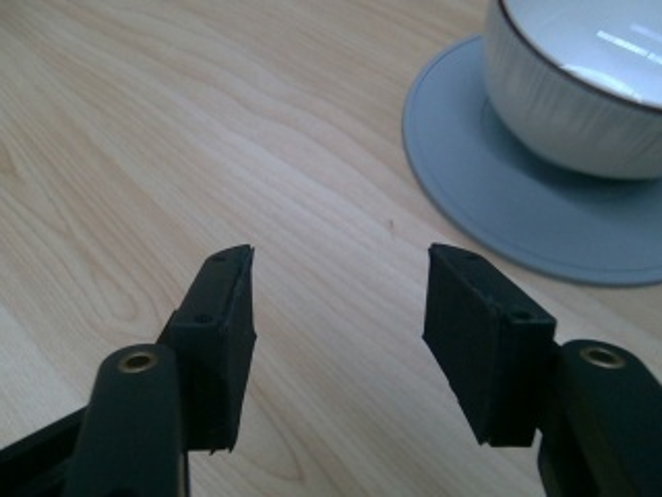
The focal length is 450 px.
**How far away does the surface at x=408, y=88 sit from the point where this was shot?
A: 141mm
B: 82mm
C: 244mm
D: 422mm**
C

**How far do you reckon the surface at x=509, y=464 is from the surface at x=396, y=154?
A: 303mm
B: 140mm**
B

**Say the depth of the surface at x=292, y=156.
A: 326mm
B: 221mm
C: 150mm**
B

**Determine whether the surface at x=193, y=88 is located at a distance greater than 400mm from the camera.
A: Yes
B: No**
B

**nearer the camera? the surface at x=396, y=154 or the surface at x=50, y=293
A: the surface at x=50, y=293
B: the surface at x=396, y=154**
A

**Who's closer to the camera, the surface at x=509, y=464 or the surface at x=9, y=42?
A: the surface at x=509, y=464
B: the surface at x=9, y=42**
A

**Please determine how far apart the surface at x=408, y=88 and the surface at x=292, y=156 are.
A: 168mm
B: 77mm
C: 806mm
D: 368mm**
B

